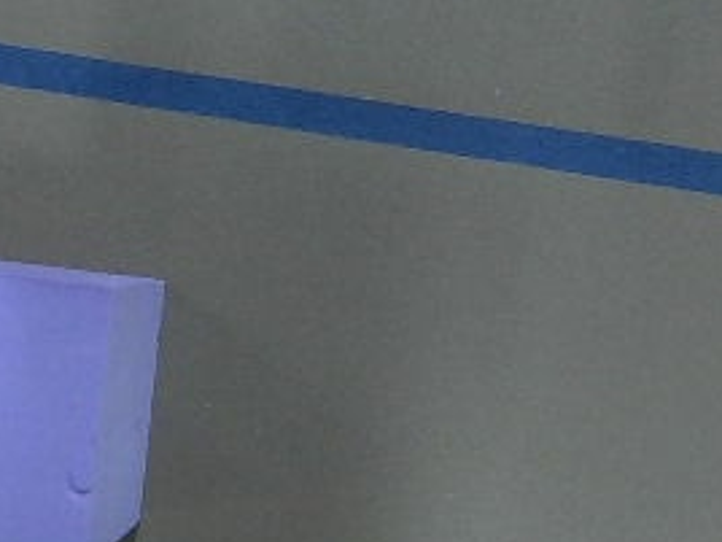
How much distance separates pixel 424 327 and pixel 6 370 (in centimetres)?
10.6

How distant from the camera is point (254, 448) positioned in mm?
310

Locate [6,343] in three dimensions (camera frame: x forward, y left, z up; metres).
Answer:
(0.250, 0.072, -0.015)

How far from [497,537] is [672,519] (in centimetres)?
4.3

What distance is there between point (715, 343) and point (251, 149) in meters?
0.123

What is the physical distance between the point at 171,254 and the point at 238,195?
0.074 ft

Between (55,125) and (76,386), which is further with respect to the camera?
(55,125)

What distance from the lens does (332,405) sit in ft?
1.016

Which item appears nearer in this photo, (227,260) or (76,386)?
(76,386)

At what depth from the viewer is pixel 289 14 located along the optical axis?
1.012 feet

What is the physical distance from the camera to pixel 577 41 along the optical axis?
30.7 cm

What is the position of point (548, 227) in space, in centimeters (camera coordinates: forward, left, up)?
(30.8, -4.6, 1.1)

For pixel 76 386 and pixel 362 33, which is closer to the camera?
pixel 76 386

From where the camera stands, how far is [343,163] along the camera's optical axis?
0.309 m

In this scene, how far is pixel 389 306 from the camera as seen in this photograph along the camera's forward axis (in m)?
0.309

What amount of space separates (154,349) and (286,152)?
59mm

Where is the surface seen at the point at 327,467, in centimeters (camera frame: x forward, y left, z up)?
(31.0, 0.9, -4.9)

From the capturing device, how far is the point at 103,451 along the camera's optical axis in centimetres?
25.7

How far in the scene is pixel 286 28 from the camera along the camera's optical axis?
308 mm

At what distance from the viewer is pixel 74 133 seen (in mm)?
310

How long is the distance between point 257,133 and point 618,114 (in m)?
0.088
